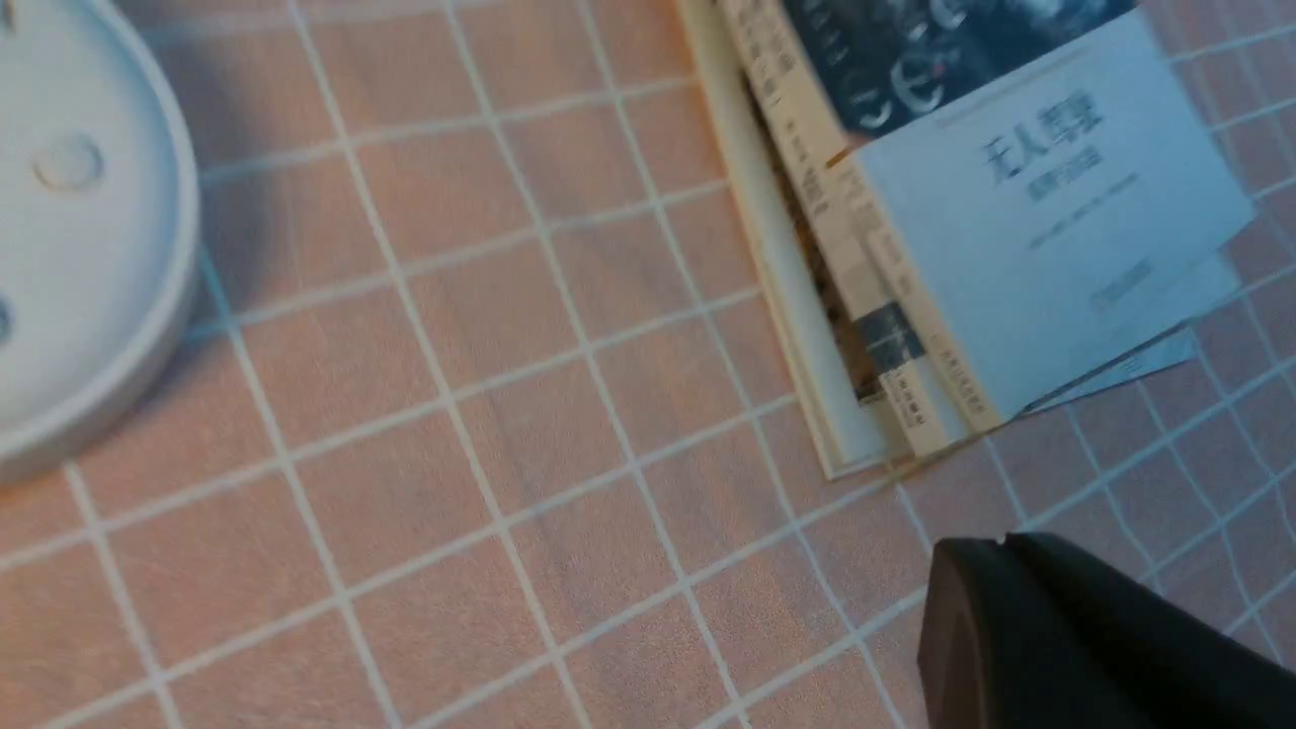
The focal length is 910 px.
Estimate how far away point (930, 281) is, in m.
0.28
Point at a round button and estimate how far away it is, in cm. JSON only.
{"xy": [68, 161], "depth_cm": 20.8}
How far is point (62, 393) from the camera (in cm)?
20.7
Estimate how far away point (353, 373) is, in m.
0.26
